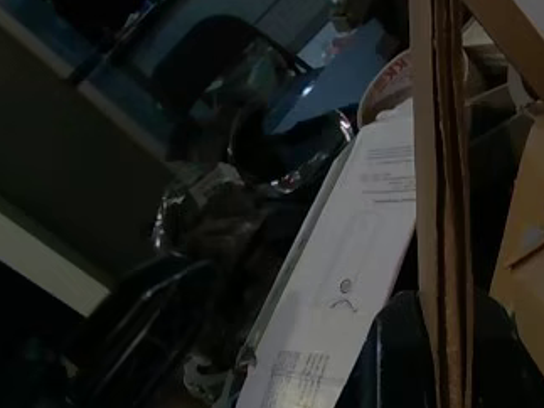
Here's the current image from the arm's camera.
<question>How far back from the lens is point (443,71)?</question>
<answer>8 cm</answer>
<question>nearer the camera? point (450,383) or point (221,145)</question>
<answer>Point (450,383)</answer>
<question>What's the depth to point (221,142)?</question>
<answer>51 cm</answer>
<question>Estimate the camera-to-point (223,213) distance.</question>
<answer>41 cm</answer>
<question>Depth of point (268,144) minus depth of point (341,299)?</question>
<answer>28 cm</answer>
